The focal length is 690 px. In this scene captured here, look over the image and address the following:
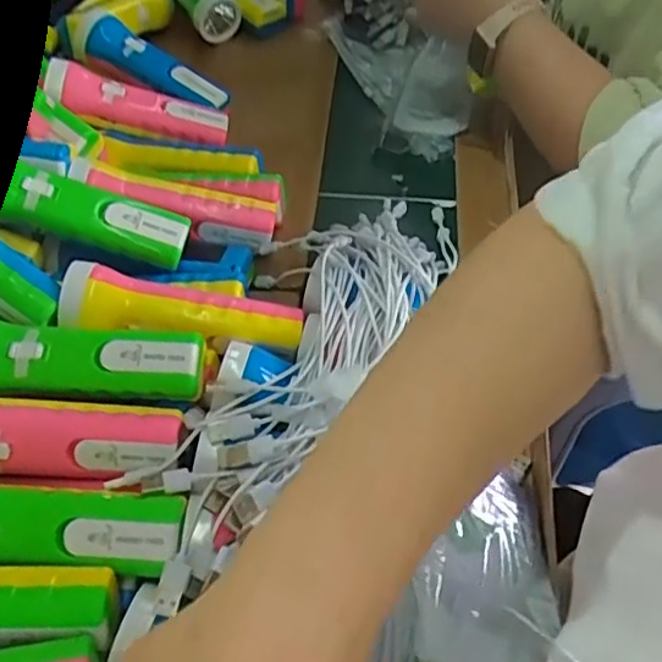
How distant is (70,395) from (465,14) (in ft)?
1.58

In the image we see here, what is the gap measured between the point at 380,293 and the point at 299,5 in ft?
1.58

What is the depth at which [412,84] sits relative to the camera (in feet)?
2.46

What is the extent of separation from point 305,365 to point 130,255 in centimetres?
16.1

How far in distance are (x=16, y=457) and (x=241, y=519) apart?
0.14 metres

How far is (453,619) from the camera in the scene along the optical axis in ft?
1.16

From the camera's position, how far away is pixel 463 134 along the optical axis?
0.69 meters

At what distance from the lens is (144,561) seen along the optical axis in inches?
14.44

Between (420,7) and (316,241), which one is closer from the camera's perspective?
(316,241)

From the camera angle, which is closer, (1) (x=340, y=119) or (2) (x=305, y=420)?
(2) (x=305, y=420)

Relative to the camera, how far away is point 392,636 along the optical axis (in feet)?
1.01

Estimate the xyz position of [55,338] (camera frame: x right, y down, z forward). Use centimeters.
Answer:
(-17.3, 0.5, 43.4)

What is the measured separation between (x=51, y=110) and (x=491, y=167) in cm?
38.7

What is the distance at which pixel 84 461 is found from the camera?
40.8 cm

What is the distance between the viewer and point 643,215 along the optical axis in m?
0.26

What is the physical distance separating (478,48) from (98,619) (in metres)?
0.52

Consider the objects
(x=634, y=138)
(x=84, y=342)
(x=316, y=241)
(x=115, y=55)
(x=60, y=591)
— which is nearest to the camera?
(x=634, y=138)

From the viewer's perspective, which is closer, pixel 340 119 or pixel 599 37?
pixel 599 37

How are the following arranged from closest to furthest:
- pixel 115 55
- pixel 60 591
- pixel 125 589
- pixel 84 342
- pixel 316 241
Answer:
pixel 60 591 → pixel 125 589 → pixel 84 342 → pixel 316 241 → pixel 115 55

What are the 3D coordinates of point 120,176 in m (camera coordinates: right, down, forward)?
(-0.164, -0.120, 0.538)

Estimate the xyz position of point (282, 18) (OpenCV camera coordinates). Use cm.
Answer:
(-5.6, -36.2, 80.2)

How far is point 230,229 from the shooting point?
0.55 metres

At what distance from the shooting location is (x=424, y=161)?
26.31 inches
